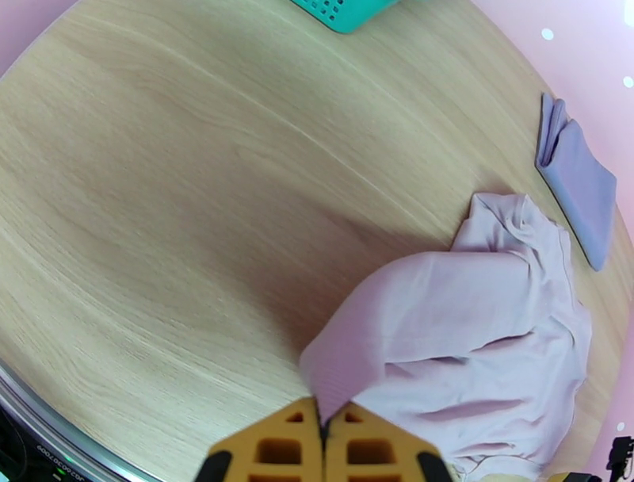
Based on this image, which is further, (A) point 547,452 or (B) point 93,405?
(A) point 547,452

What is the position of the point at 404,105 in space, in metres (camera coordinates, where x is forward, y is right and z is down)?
(0.279, 0.077, -0.130)

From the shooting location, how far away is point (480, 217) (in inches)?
11.11

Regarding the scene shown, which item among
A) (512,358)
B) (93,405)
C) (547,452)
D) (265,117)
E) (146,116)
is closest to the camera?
(93,405)

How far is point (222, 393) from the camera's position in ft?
0.642

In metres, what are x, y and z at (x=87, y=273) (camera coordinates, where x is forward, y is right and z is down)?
(0.173, -0.150, 0.017)

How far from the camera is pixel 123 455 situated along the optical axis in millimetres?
161

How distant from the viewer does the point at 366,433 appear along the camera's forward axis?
0.227 ft

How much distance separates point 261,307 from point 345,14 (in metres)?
0.244

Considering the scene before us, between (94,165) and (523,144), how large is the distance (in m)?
0.452

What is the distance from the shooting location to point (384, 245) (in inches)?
9.89

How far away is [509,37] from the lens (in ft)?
1.306

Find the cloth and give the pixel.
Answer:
(460,318)

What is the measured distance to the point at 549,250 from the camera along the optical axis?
29.7 cm

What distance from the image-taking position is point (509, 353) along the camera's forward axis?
0.269 metres

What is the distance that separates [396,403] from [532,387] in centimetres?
19.6

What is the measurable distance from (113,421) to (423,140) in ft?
1.101

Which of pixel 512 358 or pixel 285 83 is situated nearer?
pixel 285 83
